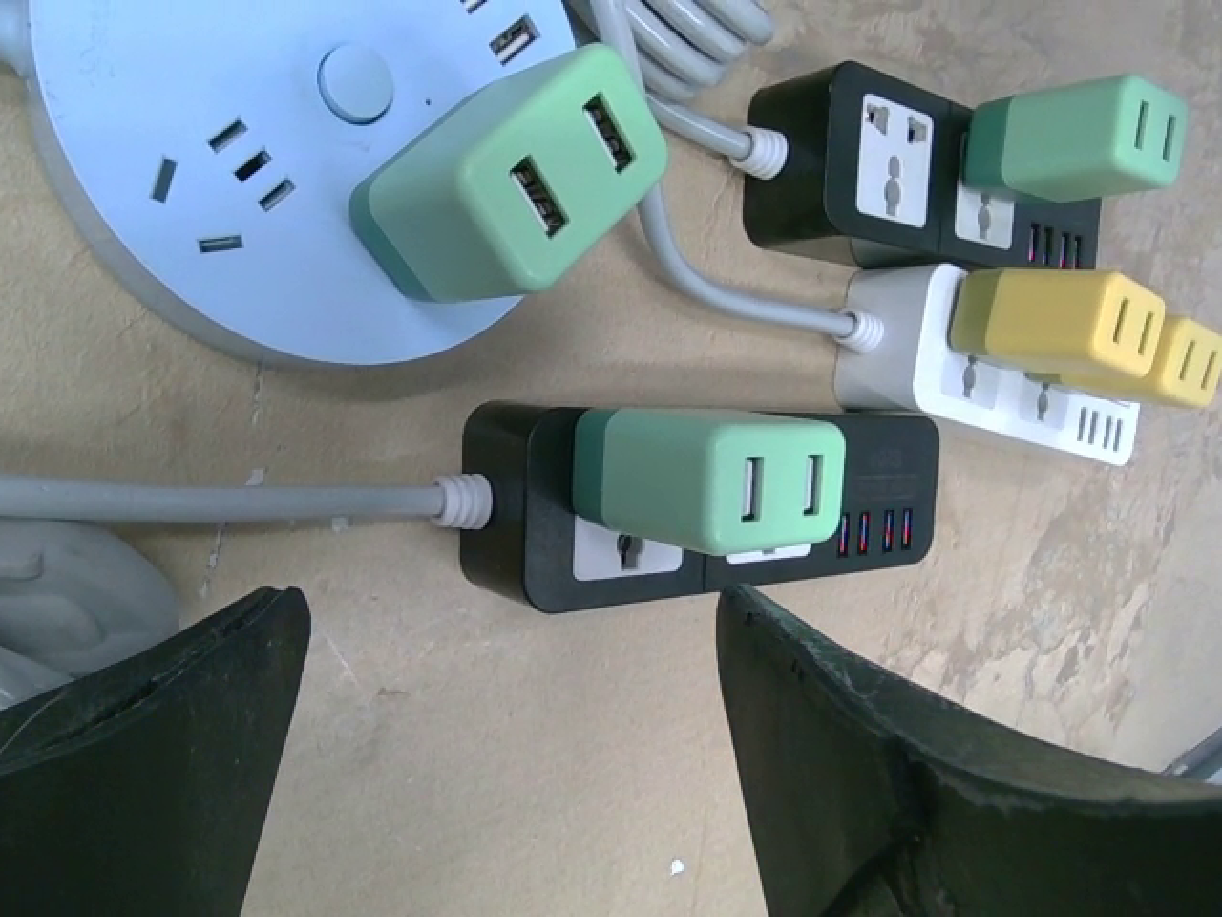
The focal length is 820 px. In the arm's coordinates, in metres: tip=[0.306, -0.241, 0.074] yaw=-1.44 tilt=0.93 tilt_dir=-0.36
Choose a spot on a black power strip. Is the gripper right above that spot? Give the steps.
Black power strip: at (518, 554)
Going straight down, the gripper lands at: (383, 558)
Gap right in the image ≈ 0.022 m
Gap up in the image ≈ 0.003 m
Image right, in the arm's axes = (cos(yaw), sin(yaw)) = (cos(-1.44), sin(-1.44)) = (0.130, -0.991)
Image up, in the arm's axes = (-sin(yaw), cos(yaw)) = (0.991, 0.130)
Move = gap right × image right + gap up × image up = 0.022 × (0.130, -0.991) + 0.003 × (0.991, 0.130) = (0.006, -0.021) m
New position = tip + move = (0.306, -0.241) + (0.006, -0.021) = (0.312, -0.262) m
Distance to move = √(0.006² + (-0.021)²) = 0.022 m
Lined up (within 0.02 m)? 0.022 ≥ 0.02, so no
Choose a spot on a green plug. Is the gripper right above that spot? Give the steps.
Green plug: at (715, 482)
Going straight down, the gripper lands at: (383, 558)
Gap right in the image ≈ 0.035 m
Gap up in the image ≈ 0.022 m
Image right, in the arm's axes = (cos(yaw), sin(yaw)) = (cos(-1.44), sin(-1.44)) = (0.130, -0.991)
Image up, in the arm's axes = (-sin(yaw), cos(yaw)) = (0.991, 0.130)
Move = gap right × image right + gap up × image up = 0.035 × (0.130, -0.991) + 0.022 × (0.991, 0.130) = (0.026, -0.032) m
New position = tip + move = (0.306, -0.241) + (0.026, -0.032) = (0.332, -0.273) m
Distance to move = √(0.026² + (-0.032)²) = 0.041 m
Lined up (within 0.02 m)? 0.041 ≥ 0.02, so no
